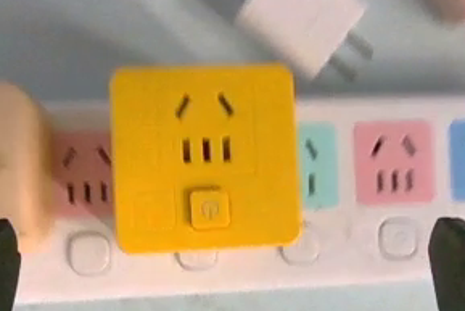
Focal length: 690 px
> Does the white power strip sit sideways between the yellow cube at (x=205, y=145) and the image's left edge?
no
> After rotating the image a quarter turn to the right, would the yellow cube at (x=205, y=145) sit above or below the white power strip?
above
